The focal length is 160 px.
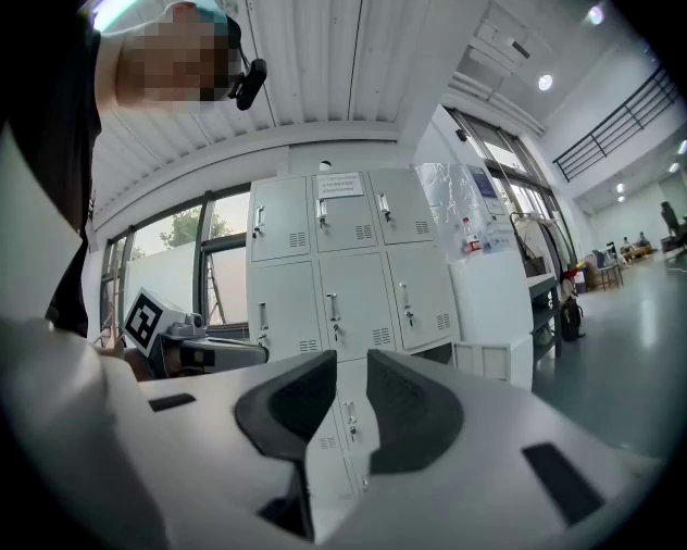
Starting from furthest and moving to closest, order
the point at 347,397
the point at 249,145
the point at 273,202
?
the point at 249,145 → the point at 273,202 → the point at 347,397

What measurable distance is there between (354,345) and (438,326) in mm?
374

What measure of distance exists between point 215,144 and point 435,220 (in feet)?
7.41

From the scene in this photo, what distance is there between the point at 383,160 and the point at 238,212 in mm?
1605

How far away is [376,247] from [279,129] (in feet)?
5.51

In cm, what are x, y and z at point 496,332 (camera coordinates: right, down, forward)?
(72.7, 27.7, 58.8)

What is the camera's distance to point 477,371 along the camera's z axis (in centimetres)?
50.8

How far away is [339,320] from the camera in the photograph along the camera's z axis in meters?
0.63

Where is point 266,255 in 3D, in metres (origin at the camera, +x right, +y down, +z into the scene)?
(-0.331, -0.081, 0.670)

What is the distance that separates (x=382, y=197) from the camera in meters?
0.75

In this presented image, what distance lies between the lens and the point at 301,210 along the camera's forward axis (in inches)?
28.27

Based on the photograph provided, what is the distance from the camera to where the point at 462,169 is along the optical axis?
88.6 centimetres

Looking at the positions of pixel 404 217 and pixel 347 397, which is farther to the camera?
pixel 404 217

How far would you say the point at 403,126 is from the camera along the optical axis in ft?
4.10

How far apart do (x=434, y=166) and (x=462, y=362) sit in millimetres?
1144

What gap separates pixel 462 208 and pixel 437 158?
3.983 feet

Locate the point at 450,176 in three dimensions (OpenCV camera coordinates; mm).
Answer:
(704, -649, 865)

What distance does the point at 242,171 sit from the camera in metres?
1.45

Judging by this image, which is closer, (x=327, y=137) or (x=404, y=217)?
(x=404, y=217)

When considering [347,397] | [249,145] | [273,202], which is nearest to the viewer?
[347,397]

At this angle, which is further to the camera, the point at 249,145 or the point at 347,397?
the point at 249,145

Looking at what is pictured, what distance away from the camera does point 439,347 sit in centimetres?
75.7

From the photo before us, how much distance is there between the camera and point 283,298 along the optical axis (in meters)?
0.64
